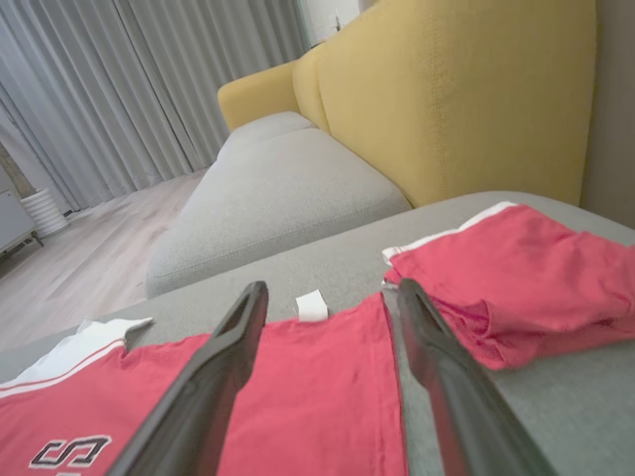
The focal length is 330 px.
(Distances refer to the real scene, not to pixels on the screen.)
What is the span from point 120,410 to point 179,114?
11.859 feet

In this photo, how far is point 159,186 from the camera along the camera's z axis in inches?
133.69

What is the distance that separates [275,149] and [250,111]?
1673 mm

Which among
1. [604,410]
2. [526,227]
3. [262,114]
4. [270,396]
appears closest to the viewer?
[604,410]

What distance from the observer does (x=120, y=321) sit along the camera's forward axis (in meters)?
0.398

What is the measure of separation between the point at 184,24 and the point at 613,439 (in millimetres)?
3842

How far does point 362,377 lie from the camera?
22.5 cm

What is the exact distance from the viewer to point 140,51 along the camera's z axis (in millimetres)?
3131

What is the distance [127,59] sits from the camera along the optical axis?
123.58 inches

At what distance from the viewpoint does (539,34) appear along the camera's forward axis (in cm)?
48.1

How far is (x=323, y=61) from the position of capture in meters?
1.299

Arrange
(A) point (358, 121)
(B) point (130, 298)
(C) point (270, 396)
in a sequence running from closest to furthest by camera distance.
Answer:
(C) point (270, 396) < (A) point (358, 121) < (B) point (130, 298)

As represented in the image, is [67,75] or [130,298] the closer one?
[130,298]

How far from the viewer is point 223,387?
0.072 m

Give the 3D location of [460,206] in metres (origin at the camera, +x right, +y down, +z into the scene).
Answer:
(0.200, -0.044, 0.451)

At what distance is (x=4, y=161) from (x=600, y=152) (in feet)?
12.160

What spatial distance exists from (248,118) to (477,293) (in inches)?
108.30

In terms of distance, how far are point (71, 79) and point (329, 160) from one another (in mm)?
3473

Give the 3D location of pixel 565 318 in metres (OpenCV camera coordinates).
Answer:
(0.153, 0.049, 0.190)

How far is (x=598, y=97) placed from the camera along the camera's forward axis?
1.756 ft

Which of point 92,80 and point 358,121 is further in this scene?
point 92,80

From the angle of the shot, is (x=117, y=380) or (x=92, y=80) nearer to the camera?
(x=117, y=380)

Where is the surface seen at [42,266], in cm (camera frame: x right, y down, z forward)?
(-181.5, 18.5, 214.6)
